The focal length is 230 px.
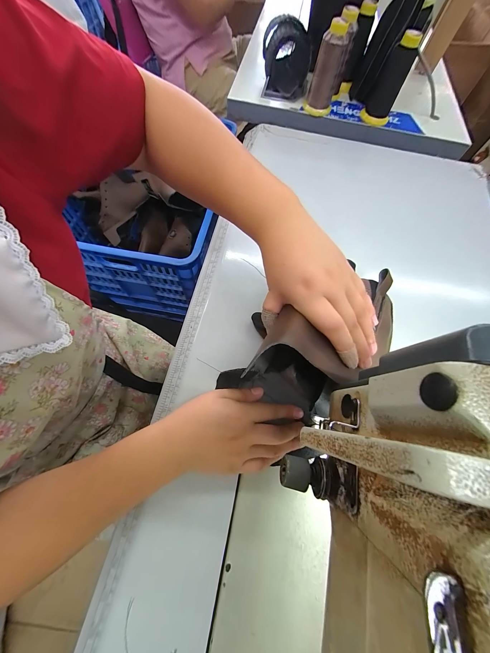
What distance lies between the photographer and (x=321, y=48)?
42.5 cm

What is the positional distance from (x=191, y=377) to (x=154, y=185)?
55.3cm

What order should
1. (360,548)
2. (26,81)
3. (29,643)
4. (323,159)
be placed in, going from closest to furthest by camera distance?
(360,548), (26,81), (323,159), (29,643)

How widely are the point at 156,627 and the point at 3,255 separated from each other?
1.142 ft

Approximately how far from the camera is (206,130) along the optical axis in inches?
8.62

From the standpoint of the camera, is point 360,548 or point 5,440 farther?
point 5,440

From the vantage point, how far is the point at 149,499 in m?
0.246

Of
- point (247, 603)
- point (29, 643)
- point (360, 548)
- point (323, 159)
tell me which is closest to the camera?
point (360, 548)

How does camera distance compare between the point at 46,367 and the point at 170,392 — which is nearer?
the point at 46,367

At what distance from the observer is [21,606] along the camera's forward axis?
26.81 inches

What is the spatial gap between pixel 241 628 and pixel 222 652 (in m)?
0.023

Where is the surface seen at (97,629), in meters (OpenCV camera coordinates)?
(-0.139, 0.286, 0.214)

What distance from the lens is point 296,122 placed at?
48.6 cm

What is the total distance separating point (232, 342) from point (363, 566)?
240 mm

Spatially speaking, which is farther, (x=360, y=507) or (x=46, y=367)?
(x=46, y=367)

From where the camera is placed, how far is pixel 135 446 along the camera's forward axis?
8.96 inches

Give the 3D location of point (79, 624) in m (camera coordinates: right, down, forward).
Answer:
(-0.499, 0.896, 0.680)

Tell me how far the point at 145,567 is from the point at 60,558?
0.080 metres

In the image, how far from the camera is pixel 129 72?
202 mm

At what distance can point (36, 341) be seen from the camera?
198 mm

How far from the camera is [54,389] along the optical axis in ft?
0.757

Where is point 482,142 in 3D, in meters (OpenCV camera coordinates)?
(1.228, -0.951, 1.168)

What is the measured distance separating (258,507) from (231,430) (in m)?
0.095
